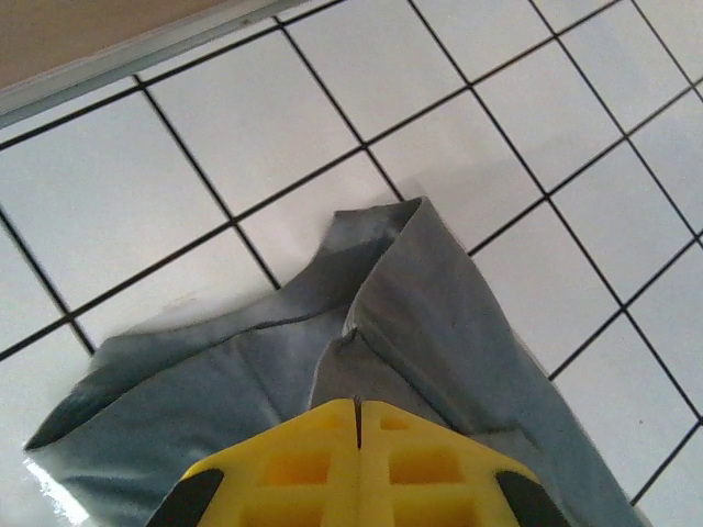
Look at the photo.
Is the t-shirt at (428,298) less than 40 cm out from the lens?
Yes.
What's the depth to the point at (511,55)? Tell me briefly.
Its depth is about 33.5 cm.
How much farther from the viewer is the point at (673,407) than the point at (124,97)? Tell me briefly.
About 5.4 cm.
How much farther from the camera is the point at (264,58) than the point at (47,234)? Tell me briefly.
The point at (264,58) is 5.2 cm farther back.
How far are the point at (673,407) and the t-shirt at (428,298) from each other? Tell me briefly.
Around 20.9 cm, point to point.
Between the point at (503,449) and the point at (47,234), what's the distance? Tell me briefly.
Around 28.7 cm.
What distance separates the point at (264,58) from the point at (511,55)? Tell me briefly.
I'd say 19.1 cm.
